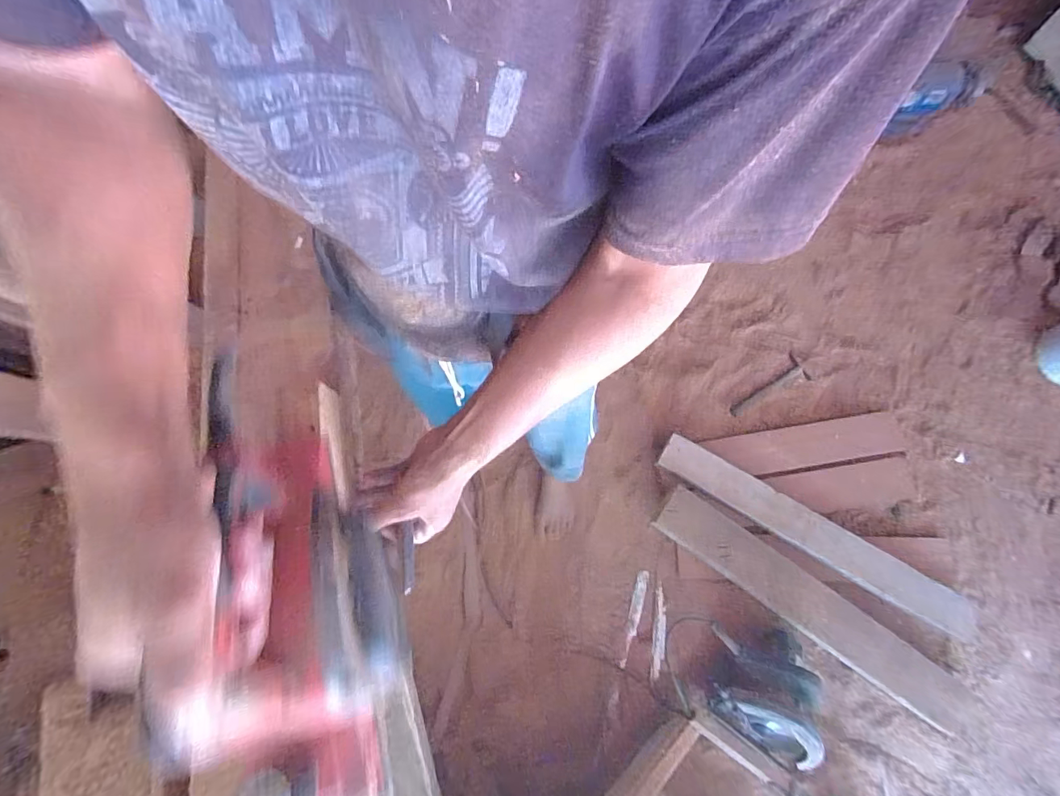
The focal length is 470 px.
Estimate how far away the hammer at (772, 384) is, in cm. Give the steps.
Edges: (729, 409), (806, 370)
Real size across the line of sight ≈ 22.0 cm
Size in pixels = √((806 - 729)² + (409 - 370)²) = 86 px
Depth = focal length · real size / size in pixels = 470 · 22.0 / 86 = 120.2 cm
